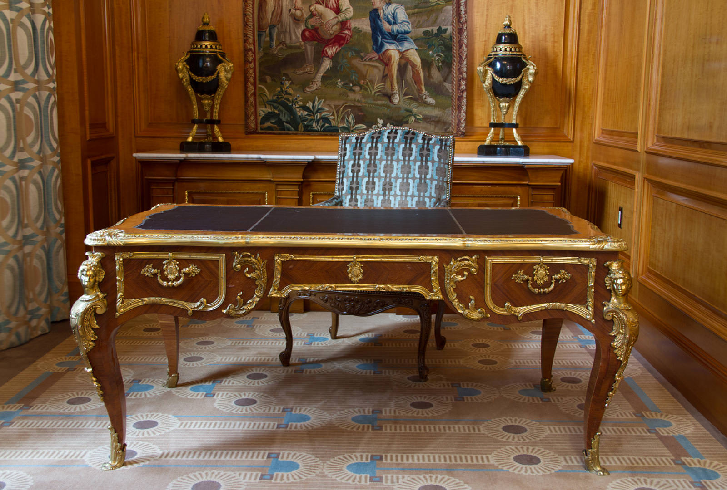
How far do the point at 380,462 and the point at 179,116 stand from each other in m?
3.12

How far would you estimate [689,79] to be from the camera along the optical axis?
2998 millimetres

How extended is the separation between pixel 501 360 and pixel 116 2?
3.38 metres

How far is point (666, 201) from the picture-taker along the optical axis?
10.5 ft

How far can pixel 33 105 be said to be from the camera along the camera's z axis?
3.52 m

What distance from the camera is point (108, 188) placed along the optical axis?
4430 mm

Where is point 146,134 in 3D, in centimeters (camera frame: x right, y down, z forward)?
(-150, -76, 462)

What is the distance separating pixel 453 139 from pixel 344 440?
166 cm

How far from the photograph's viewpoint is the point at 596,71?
4332 mm

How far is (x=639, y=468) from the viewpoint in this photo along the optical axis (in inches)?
90.1

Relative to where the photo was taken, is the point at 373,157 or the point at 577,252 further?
the point at 373,157

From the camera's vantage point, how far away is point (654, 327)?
3307 millimetres

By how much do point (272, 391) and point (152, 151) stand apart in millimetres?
2362

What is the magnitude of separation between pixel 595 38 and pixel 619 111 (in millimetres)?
735

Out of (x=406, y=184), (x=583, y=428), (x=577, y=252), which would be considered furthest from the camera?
(x=406, y=184)

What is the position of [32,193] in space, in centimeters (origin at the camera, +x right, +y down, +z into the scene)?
(-176, -27, 355)

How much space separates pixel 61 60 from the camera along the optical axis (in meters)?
3.83

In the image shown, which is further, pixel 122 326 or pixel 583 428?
pixel 122 326

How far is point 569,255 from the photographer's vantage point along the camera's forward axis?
213 centimetres

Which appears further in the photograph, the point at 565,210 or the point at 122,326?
the point at 122,326

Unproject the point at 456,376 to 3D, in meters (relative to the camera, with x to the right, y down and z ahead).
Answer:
(0.43, 0.61, 3.09)

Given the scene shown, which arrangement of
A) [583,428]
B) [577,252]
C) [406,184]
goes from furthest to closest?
[406,184], [583,428], [577,252]

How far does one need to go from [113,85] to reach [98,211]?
870 millimetres
